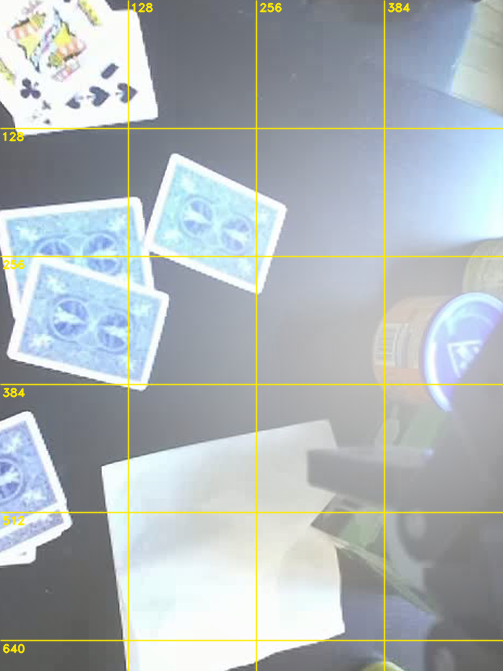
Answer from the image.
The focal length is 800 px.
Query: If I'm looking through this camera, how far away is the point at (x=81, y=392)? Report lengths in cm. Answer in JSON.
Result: {"estimate_cm": 48.1}
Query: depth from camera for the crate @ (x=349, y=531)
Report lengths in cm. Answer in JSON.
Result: {"estimate_cm": 52.3}
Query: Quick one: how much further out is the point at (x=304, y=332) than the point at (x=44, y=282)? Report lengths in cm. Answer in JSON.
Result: {"estimate_cm": 8.8}
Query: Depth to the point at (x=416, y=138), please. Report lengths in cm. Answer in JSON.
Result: {"estimate_cm": 60.0}
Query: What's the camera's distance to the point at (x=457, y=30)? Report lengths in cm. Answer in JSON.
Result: {"estimate_cm": 94.2}
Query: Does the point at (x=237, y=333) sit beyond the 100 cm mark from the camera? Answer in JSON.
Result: {"estimate": false}
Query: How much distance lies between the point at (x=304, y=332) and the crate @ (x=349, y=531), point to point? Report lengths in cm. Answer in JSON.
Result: {"estimate_cm": 14.0}
